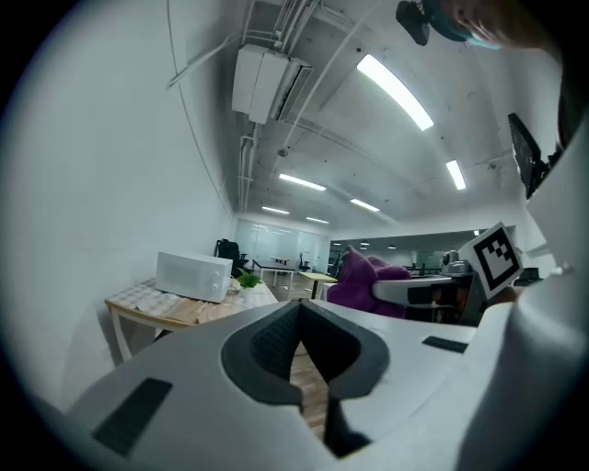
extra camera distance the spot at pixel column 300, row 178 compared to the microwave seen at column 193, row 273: 243cm
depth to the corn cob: corn cob not visible
